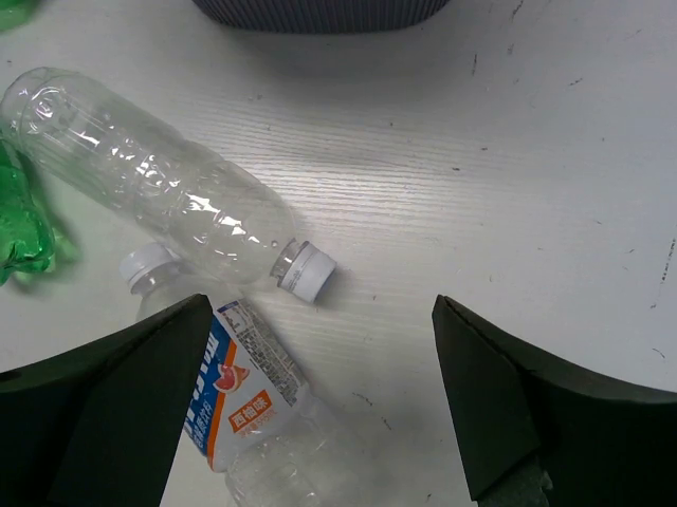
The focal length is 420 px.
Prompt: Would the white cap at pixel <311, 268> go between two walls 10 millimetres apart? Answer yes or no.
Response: no

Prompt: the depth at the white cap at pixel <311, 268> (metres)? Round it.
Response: approx. 0.23 metres

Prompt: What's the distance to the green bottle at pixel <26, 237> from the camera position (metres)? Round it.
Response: approx. 0.26 metres

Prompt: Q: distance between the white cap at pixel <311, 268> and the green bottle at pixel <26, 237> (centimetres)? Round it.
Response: approx. 19 centimetres

